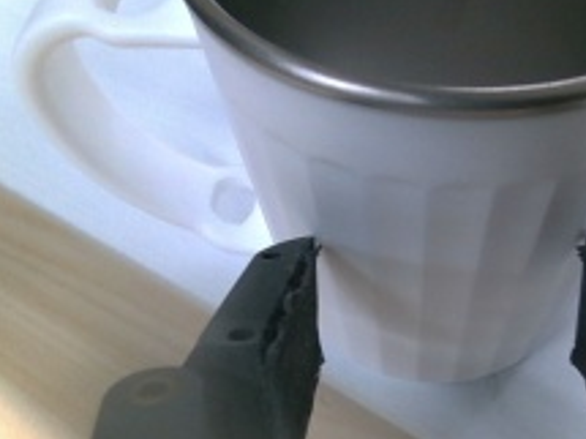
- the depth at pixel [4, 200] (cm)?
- approximately 23.2 cm
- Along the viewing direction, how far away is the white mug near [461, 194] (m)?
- approximately 0.087 m
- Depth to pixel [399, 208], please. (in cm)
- approximately 8.9 cm
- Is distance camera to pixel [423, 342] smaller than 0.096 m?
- no
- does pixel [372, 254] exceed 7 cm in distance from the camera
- yes
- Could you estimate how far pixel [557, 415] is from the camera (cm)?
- approximately 13.8 cm
